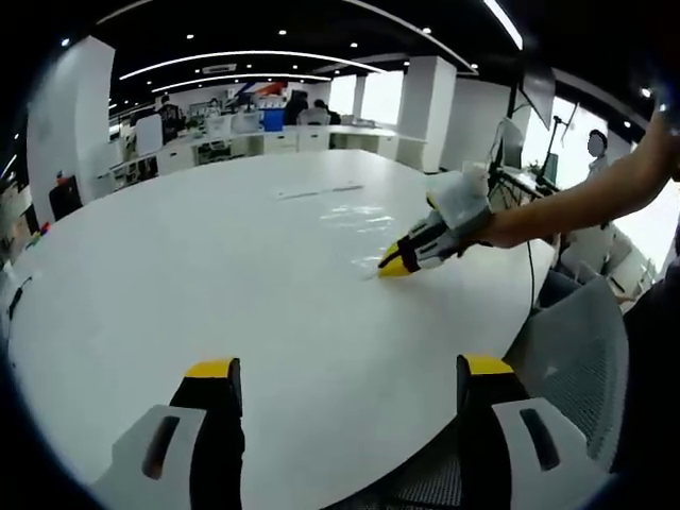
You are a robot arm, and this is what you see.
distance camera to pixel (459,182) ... 22.3 cm.
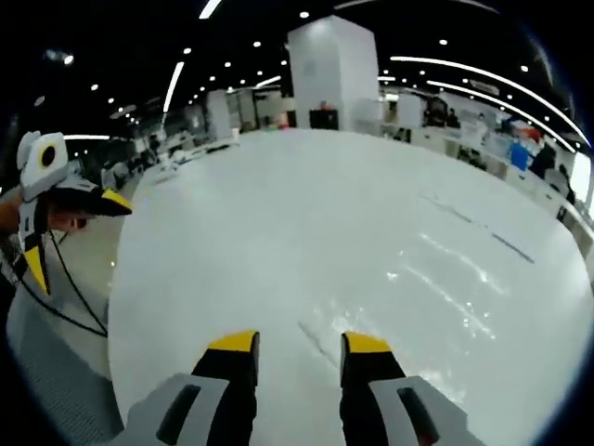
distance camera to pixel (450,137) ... 144.7 cm.
